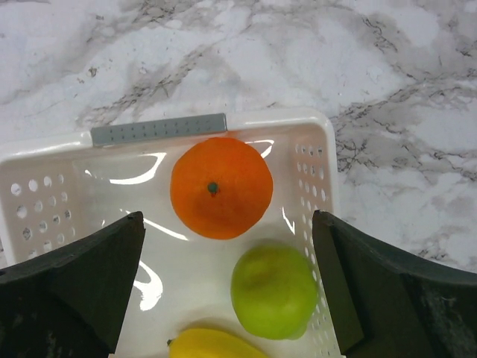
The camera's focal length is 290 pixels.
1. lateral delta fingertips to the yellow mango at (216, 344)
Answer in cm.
1.5cm left
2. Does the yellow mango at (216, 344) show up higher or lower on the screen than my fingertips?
lower
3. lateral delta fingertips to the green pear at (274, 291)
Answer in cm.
3.0cm right
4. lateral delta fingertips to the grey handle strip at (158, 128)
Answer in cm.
4.2cm left
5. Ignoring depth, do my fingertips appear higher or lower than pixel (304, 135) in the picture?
lower
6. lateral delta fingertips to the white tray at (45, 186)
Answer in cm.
13.6cm left
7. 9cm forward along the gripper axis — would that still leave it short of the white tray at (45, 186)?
no
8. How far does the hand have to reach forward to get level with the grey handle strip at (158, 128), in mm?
53mm
